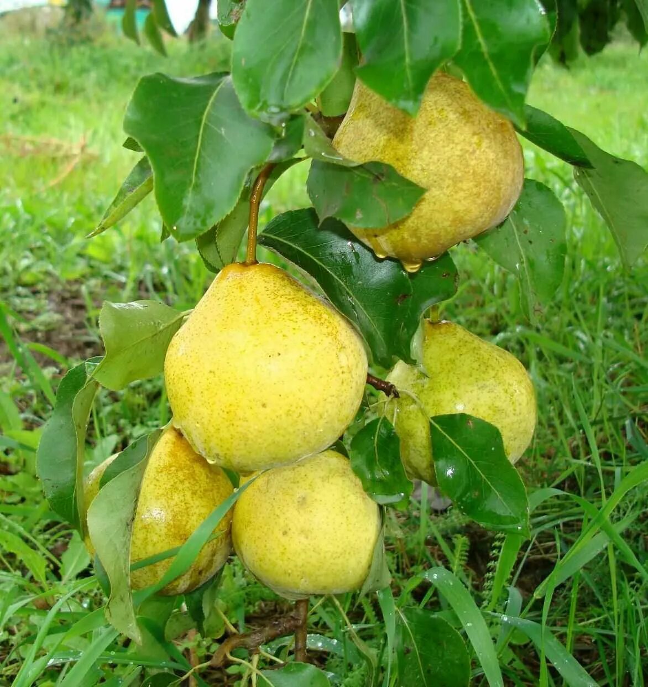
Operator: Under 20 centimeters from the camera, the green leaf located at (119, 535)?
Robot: No
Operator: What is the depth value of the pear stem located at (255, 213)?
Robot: About 51.8 centimeters
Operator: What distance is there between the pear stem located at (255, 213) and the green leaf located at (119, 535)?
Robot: About 14.2 centimeters
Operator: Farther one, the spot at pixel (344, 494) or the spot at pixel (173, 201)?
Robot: The spot at pixel (344, 494)
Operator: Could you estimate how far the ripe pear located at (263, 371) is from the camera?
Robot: About 47.1 centimeters
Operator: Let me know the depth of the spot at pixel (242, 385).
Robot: About 47.1 centimeters
